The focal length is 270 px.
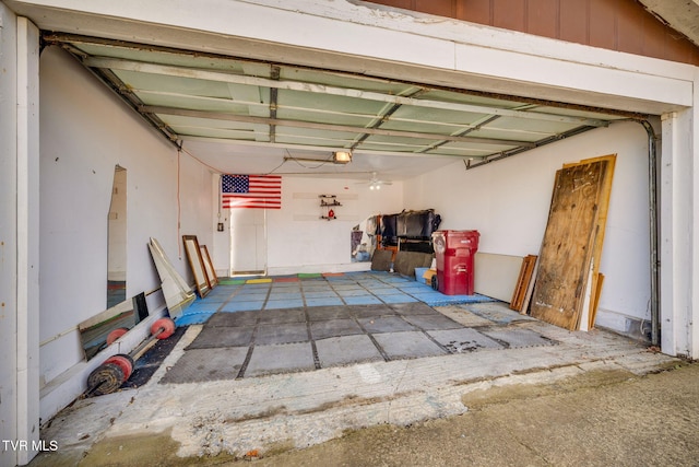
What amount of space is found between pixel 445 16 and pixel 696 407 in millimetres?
3468

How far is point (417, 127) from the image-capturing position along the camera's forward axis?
383cm

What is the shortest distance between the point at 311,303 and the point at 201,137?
11.0 ft

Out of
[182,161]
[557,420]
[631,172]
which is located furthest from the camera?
[182,161]

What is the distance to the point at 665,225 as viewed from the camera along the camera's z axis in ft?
9.50

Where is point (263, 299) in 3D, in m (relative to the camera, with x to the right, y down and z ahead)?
(-1.69, 1.29, 5.40)

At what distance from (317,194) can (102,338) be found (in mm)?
6838

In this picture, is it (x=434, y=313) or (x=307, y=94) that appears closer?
(x=307, y=94)

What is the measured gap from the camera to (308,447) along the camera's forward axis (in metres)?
1.66

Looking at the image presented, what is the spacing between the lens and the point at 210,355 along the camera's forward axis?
2.90 m

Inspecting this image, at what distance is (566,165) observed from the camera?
13.8 feet

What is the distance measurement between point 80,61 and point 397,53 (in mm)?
2664

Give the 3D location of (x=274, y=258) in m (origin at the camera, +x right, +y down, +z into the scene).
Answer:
(-2.37, 0.80, 8.69)

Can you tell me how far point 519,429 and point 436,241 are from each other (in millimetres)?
4188

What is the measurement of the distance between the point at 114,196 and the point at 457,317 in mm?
4718

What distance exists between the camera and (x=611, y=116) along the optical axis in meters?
3.11

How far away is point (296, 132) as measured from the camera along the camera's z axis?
161 inches

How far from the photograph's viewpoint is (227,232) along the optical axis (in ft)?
27.4

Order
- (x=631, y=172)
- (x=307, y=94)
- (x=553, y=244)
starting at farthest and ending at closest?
(x=553, y=244) > (x=631, y=172) > (x=307, y=94)

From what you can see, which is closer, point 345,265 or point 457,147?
point 457,147

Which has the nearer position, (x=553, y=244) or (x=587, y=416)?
(x=587, y=416)

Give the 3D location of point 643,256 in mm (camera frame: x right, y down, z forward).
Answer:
(3567, 278, 3318)

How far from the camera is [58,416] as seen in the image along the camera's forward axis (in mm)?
1940
